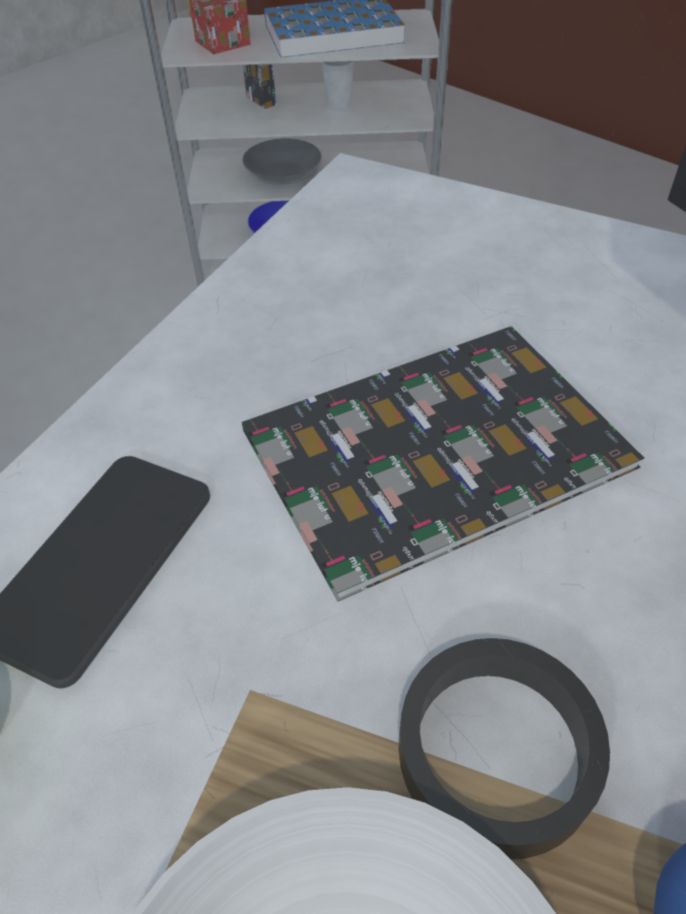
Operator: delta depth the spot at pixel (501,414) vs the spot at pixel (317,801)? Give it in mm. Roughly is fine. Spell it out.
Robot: one hundred ninety-six millimetres
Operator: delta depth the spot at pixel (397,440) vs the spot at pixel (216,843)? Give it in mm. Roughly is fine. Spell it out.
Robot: one hundred ninety-two millimetres
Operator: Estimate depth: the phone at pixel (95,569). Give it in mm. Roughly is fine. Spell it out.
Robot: four hundred twenty-three millimetres
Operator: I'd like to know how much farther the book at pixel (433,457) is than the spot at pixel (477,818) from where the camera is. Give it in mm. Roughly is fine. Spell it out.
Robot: one hundred fifty-one millimetres
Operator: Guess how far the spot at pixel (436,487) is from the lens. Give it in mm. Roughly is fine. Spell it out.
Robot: four hundred fifty-three millimetres
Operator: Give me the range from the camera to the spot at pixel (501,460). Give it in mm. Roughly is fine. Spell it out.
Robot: four hundred sixty-seven millimetres
